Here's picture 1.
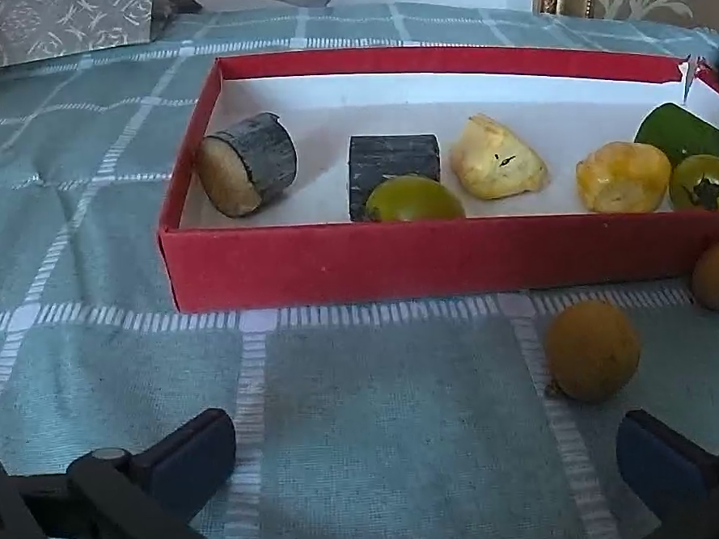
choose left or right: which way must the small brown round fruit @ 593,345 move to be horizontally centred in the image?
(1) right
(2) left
(2)
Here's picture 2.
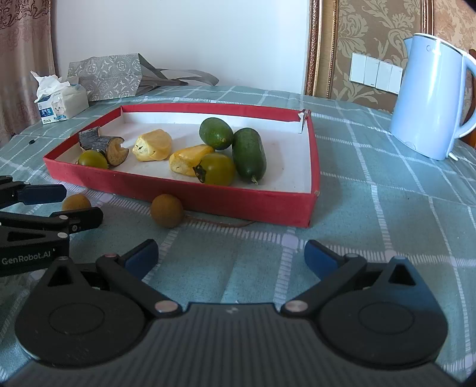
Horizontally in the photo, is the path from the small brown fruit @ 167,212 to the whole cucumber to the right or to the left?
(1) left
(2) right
(2)
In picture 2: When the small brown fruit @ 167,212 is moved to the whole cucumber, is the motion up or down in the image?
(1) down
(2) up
(2)
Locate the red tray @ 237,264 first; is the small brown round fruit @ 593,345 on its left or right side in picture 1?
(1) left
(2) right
(2)
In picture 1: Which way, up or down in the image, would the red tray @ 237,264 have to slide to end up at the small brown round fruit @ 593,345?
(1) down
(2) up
(1)
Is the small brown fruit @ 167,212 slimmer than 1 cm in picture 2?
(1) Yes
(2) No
(2)
